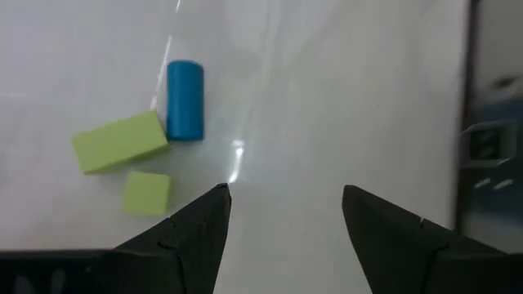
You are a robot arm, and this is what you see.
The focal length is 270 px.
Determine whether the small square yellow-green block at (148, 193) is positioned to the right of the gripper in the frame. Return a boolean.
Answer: False
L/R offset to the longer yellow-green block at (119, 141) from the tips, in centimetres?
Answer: The left-right offset of the longer yellow-green block at (119, 141) with respect to the end effector is 11 centimetres left.
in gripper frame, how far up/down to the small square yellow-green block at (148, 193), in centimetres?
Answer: The TCP, moving up or down in the end effector's frame to center on the small square yellow-green block at (148, 193), needs to go 4 centimetres down.
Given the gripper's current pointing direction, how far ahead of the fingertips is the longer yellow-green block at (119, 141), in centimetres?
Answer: Only counting the approach direction, the longer yellow-green block at (119, 141) is forward of the fingertip plane by 8 centimetres.
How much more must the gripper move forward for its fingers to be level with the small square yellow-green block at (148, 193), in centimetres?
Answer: The fingertips would draw even with the small square yellow-green block at (148, 193) after a forward move of 7 centimetres.
